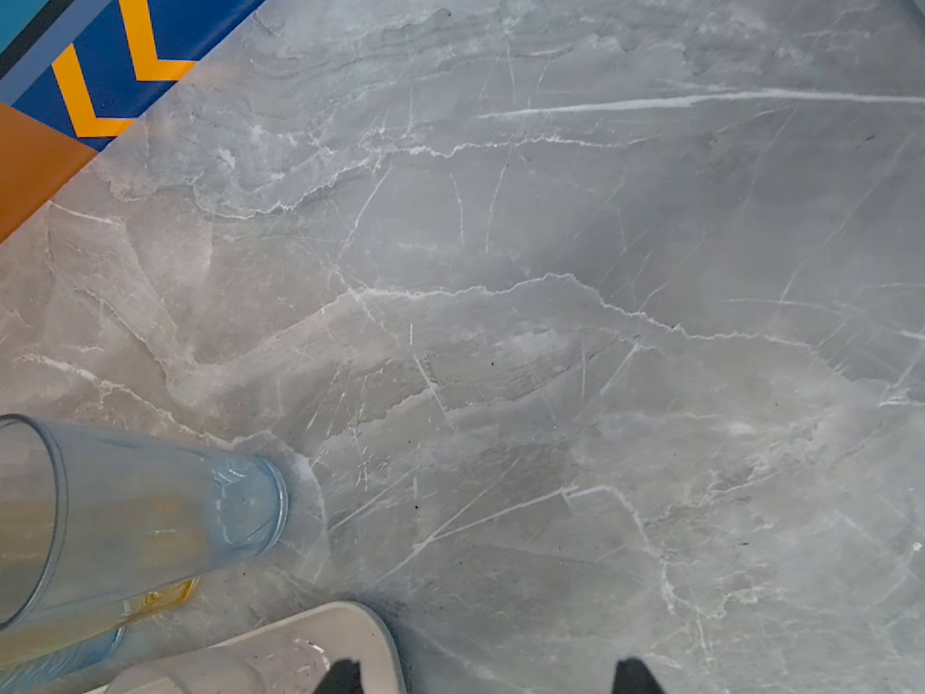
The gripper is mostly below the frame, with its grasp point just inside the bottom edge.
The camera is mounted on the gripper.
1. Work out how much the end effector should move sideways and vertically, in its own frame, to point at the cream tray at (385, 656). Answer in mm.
The gripper should go 58 mm to the left and 174 mm down.
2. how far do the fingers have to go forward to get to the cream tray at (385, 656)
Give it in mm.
I'd say 141 mm.
